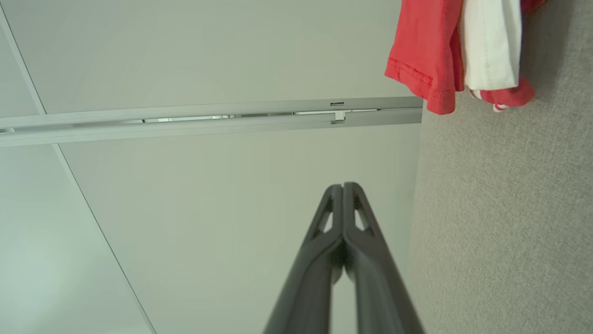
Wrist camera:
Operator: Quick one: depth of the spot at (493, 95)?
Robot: around 156 mm
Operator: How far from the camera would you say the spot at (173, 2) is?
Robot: around 534 mm
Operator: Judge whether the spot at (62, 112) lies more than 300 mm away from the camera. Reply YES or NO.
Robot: YES
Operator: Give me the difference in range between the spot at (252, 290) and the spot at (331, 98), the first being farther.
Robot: around 236 mm
